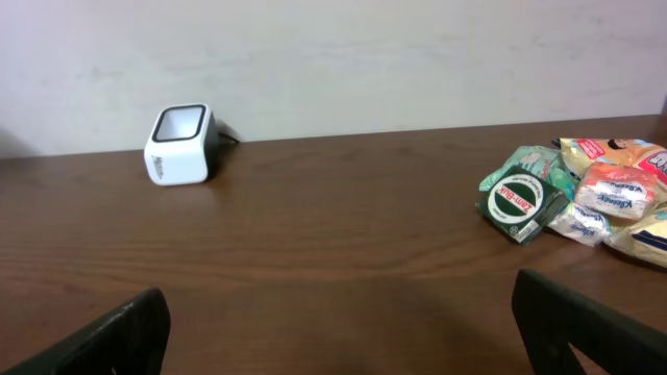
**Planning a pinch grasp on the dark green Zam-Buk box @ (522, 203): how wide is it? Roughly is fine.**
63 millimetres

**How far from the camera would you say the red label @ (591, 149) is? Roughly is fine.**
368 millimetres

**What's the depth to the dark green Zam-Buk box @ (522, 203)? Roughly is fine.**
336 millimetres

